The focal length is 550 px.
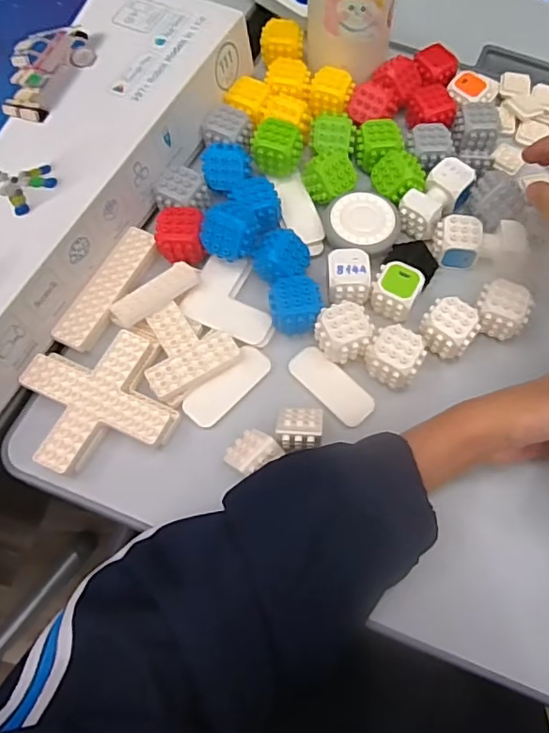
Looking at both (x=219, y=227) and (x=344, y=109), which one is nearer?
(x=219, y=227)

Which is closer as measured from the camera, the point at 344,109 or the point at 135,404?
the point at 135,404

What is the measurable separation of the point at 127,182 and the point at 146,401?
6.32 inches

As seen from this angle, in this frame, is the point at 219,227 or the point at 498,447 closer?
the point at 498,447

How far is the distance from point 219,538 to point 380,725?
16.9 centimetres

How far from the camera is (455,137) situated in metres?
0.467

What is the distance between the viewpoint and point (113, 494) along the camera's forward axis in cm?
36.4

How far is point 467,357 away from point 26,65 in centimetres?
40.2

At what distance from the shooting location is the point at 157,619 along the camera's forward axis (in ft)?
0.885

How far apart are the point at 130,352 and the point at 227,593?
181mm

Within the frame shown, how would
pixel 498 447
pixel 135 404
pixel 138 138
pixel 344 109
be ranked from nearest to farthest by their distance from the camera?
pixel 498 447
pixel 135 404
pixel 138 138
pixel 344 109

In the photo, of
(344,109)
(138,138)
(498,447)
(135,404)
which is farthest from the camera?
(344,109)

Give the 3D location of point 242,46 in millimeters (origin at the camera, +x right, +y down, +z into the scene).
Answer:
(-25, -268, 477)

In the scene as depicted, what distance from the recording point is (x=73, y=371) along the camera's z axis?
38.5 centimetres

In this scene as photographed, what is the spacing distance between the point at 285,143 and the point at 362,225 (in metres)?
0.087

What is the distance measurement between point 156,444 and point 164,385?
1.56 inches

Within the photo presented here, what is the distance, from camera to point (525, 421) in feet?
1.006

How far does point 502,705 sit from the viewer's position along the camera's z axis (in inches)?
13.43

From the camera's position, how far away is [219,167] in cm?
43.9

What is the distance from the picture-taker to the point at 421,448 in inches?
12.24

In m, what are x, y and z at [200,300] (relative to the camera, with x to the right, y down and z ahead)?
(-0.052, -0.047, 0.412)

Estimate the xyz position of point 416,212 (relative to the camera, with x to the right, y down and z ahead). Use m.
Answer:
(0.111, -0.118, 0.417)

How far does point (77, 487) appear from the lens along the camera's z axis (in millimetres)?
365
